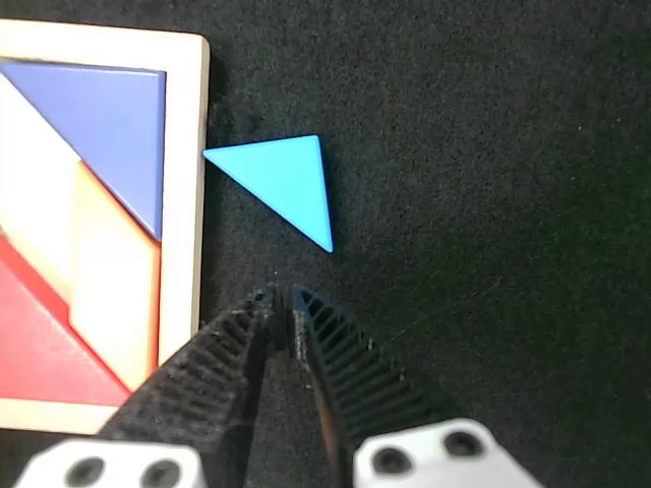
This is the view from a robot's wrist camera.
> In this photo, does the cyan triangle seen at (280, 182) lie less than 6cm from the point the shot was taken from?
No
